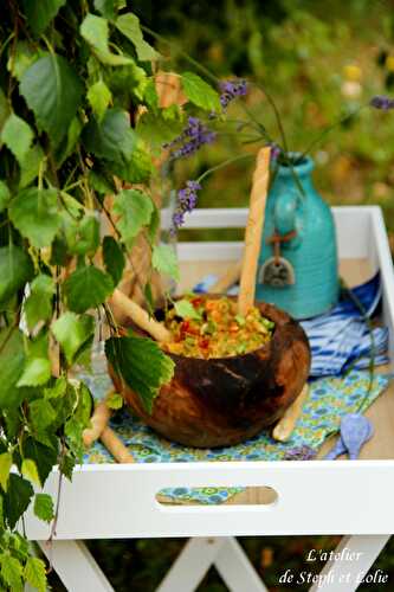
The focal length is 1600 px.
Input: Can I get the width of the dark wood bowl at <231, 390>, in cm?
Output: Approx. 14.9 centimetres
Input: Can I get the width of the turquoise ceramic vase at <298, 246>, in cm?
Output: Approx. 7.4 centimetres
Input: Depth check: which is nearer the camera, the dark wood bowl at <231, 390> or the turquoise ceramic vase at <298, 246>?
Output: The dark wood bowl
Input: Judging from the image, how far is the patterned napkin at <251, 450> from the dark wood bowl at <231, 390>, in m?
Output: Approx. 0.088 metres
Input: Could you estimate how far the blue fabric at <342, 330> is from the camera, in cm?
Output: Approx. 158.0 centimetres
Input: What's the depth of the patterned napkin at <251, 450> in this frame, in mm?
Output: Approx. 1412 millimetres
